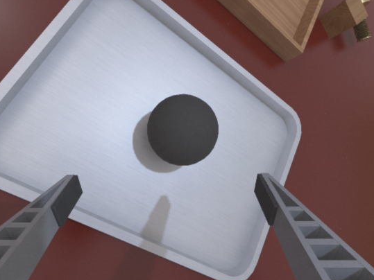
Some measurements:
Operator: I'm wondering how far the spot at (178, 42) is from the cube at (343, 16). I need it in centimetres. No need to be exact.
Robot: 27 cm
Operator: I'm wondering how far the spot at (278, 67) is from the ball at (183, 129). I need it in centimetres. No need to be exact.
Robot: 22 cm
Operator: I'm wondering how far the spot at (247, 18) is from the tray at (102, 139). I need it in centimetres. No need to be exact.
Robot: 24 cm
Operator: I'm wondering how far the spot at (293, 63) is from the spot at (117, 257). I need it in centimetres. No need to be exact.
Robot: 34 cm
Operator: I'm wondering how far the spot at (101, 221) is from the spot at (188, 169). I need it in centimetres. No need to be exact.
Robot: 10 cm
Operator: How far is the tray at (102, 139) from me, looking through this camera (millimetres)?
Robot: 201 mm
